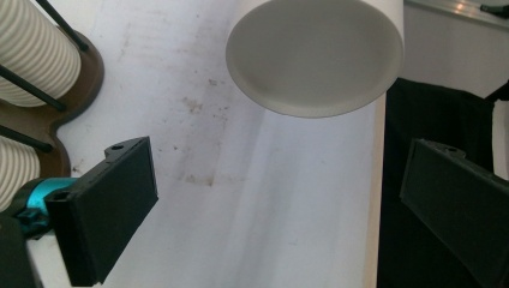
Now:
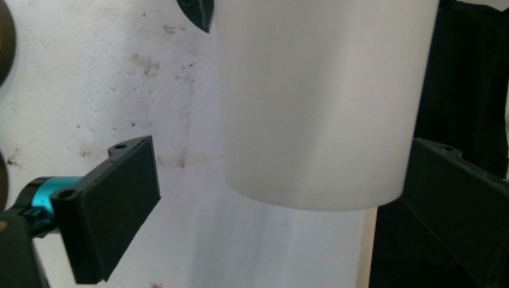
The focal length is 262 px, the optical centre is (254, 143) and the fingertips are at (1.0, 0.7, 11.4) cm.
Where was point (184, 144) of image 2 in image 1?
[213, 167]
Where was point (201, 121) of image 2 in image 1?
[229, 150]
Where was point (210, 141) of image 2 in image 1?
[235, 166]
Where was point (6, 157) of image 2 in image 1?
[72, 165]
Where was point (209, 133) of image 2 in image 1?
[235, 160]
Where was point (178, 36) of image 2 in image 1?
[218, 87]
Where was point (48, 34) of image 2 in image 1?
[125, 80]
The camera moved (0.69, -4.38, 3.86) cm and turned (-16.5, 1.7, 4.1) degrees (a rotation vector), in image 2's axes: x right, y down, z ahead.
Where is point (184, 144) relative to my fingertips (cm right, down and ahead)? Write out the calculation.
Match in image 1: (213, 167)
Lens distortion: small
Corrected for the turn = (213, 167) rotated by (16.5, -1.7, -4.1) degrees = (203, 94)
Disparity in y = 94 − 144 = -50 px
Pixels from centre = 94 − 143 = -49 px
Depth = (focal length × move down − pixels from centre × move ahead) / disparity = (262 × (-4.38) − (-49) × 3.86) / (-50) = (-1147.56 − (-189.14)) / (-50) = -958.42 / (-50) = 19.2 cm
Right of the camera = (x − centre x) × depth / focal length = (184 − 254) × 19.2 / 262 = -5.1 cm
Down from the camera = (y − centre y) × depth / focal length = (144 − 143) × 19.2 / 262 = 0.1 cm
From the fingertips = (right, down, depth) − fingertips = (-5.1, 0.1, 19.2) − (1.0, 0.7, 11.4) = (-6.1, -0.6, 7.8) cm
Between the fingers? no
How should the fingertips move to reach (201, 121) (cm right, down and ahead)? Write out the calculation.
Match in image 1: (229, 150)
Lens distortion: small
Corrected for the turn = (229, 150) rotated by (16.5, -1.7, -4.1) degrees = (218, 75)
Disparity in y = 75 − 121 = -46 px
Pixels from centre = 75 − 143 = -68 px
Depth = (focal length × move down − pixels from centre × move ahead) / disparity = (262 × (-4.38) − (-68) × 3.86) / (-46) = (-1147.56 − (-262.48)) / (-46) = -885.08 / (-46) = 19.2 cm
Right of the camera = (x − centre x) × depth / focal length = (201 − 254) × 19.2 / 262 = -3.9 cm
Down from the camera = (y − centre y) × depth / focal length = (121 − 143) × 19.2 / 262 = -1.6 cm
From the fingertips = (right, down, depth) − fingertips = (-3.9, -1.6, 19.2) − (1.0, 0.7, 11.4) = (-4.9, -2.3, 7.8) cm
Between the fingers? no
